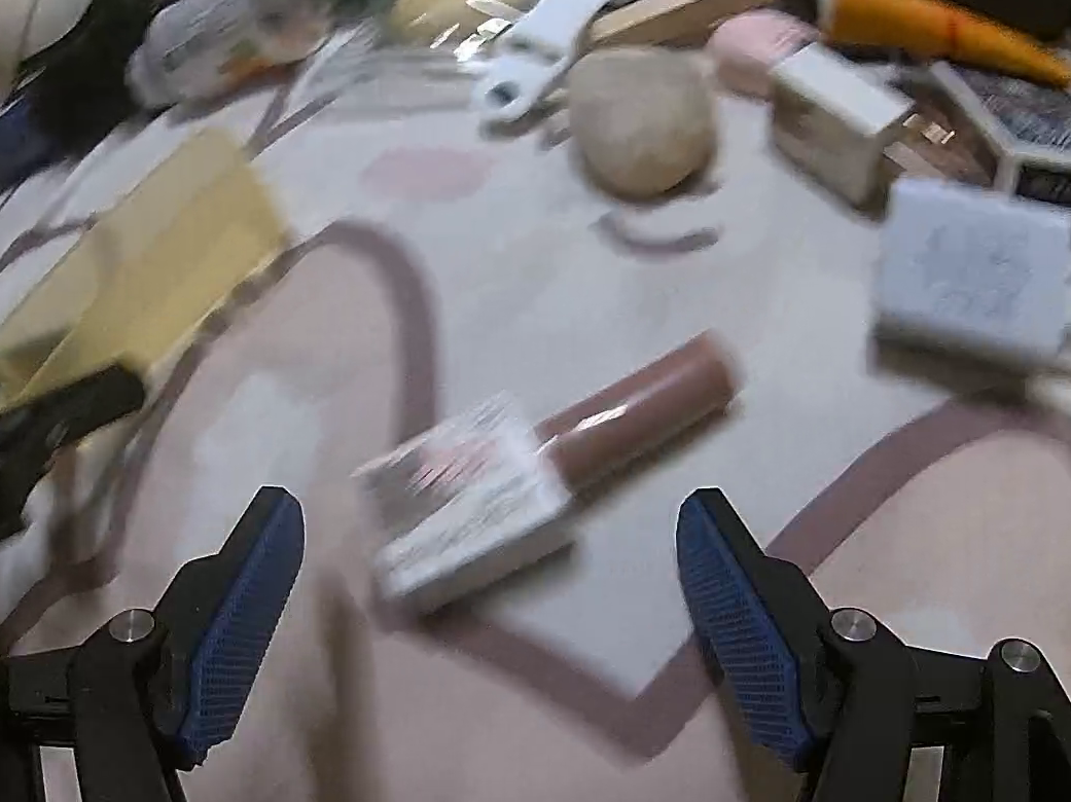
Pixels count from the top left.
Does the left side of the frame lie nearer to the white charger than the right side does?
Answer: No
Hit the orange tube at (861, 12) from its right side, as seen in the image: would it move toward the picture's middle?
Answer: Yes
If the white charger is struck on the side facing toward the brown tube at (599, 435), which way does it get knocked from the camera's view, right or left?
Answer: Right
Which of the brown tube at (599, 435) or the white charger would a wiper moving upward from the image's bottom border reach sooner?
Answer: The brown tube
